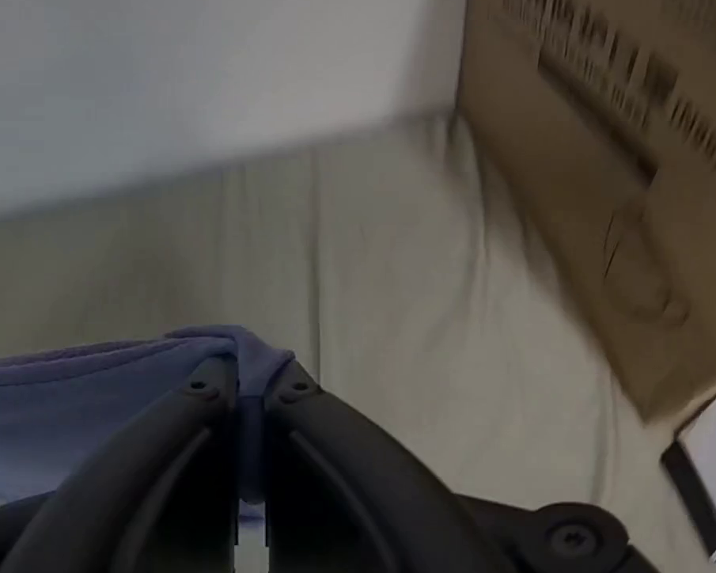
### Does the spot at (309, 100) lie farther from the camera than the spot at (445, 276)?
yes

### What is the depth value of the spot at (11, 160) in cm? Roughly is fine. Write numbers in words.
fifty-six centimetres

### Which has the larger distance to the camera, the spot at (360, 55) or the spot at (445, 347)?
the spot at (360, 55)

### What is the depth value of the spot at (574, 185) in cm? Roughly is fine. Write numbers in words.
fifty-three centimetres

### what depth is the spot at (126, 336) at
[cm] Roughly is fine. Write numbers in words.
fifty-one centimetres

